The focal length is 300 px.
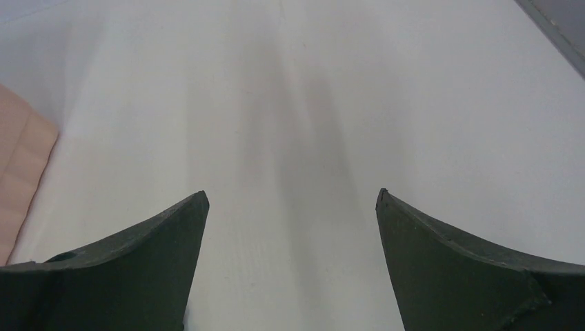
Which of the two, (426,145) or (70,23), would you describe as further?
(70,23)

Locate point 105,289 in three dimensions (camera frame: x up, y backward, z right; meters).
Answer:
(-0.029, -0.068, -0.044)

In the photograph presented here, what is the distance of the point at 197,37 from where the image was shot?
0.347 metres

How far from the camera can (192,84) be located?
319mm

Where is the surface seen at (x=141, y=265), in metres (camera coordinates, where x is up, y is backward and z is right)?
(-0.028, -0.084, -0.044)

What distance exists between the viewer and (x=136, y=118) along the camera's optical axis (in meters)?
0.315

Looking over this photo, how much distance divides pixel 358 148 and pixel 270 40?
0.162 m

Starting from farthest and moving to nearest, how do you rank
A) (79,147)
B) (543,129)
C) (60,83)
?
(60,83), (79,147), (543,129)

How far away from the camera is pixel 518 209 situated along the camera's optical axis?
0.680 feet

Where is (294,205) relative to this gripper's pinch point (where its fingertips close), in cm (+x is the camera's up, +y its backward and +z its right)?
(-1.5, -9.1, 0.1)

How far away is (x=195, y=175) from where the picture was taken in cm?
27.1

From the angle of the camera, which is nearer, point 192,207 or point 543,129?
point 192,207

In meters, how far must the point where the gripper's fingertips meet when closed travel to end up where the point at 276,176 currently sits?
0.106

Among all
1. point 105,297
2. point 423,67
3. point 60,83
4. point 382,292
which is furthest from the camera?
point 60,83

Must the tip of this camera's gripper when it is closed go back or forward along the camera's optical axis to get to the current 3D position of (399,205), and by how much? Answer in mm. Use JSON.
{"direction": "back", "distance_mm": 28}

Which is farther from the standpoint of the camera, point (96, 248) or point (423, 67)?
point (423, 67)

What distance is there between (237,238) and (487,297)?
0.197 metres

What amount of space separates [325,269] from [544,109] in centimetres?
21.3

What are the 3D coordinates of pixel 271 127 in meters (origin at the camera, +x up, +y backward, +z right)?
(0.036, -0.276, -0.022)

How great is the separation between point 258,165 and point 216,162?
4.1 centimetres

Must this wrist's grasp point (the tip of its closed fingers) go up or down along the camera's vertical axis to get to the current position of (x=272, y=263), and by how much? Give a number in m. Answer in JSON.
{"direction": "down", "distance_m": 0.057}

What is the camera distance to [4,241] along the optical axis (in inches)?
10.73

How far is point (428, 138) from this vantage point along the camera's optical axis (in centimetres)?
24.2

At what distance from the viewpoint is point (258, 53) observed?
0.317m

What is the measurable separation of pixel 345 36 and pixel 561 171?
0.710 feet

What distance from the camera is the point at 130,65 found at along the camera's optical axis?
1.149 feet

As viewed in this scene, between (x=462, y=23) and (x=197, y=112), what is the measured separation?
10.74 inches
